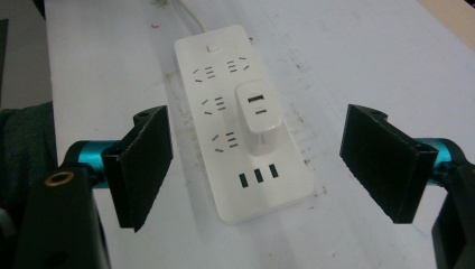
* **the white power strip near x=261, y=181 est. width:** 8.1 centimetres.
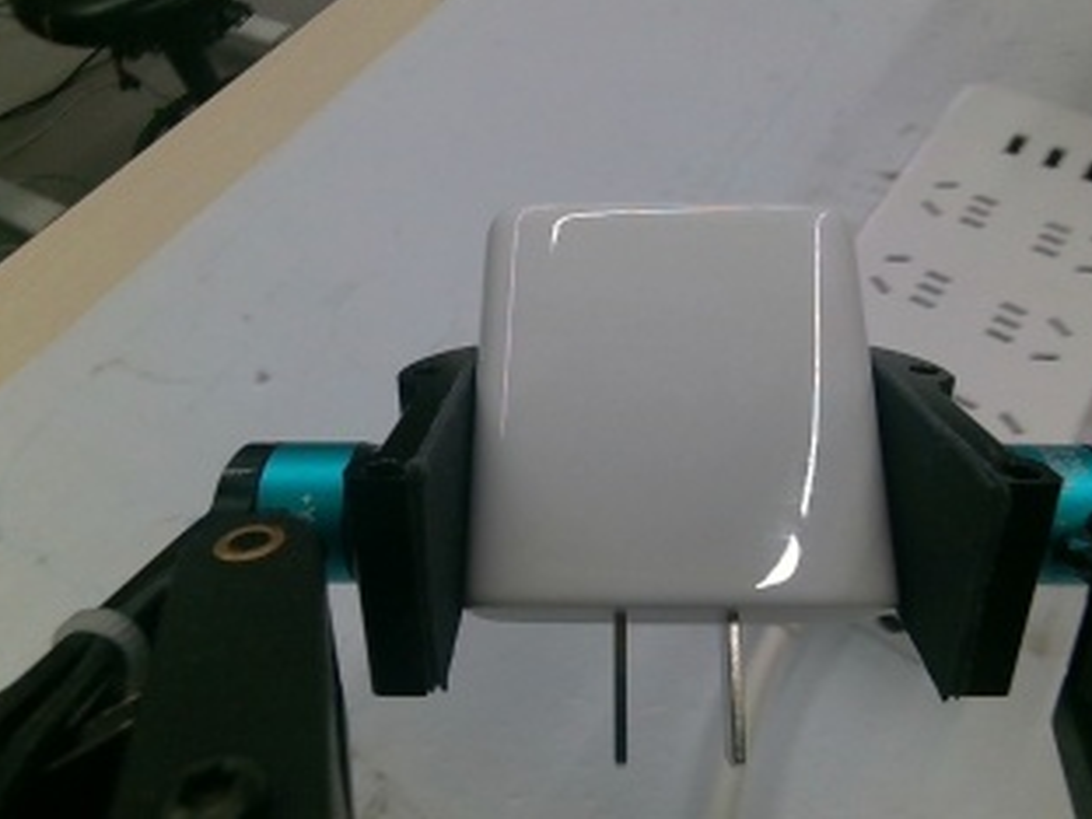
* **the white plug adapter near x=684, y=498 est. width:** 4.8 centimetres.
